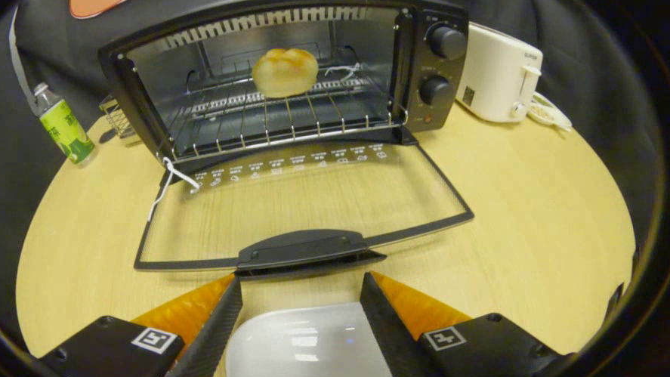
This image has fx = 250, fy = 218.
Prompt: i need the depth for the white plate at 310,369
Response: ~4.7 inches

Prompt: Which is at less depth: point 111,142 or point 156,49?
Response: point 156,49

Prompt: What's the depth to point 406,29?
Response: ~6.5 inches

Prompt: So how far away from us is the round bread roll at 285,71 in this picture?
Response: ~8.1 inches

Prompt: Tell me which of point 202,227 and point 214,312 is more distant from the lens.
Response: point 202,227

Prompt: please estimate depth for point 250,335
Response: ~5.2 inches

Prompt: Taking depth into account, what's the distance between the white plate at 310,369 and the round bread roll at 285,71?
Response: ~11.0 inches

